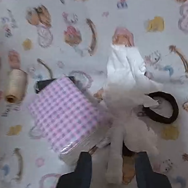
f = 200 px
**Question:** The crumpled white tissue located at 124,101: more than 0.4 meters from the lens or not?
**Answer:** no

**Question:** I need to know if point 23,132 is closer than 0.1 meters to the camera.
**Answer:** no

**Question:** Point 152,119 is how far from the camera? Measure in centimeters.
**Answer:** about 18.7 centimeters

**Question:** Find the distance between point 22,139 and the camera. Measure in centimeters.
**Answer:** about 20.5 centimeters

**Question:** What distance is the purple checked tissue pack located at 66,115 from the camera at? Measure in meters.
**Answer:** about 0.172 meters

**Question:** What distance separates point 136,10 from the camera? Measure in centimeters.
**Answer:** about 16.6 centimeters

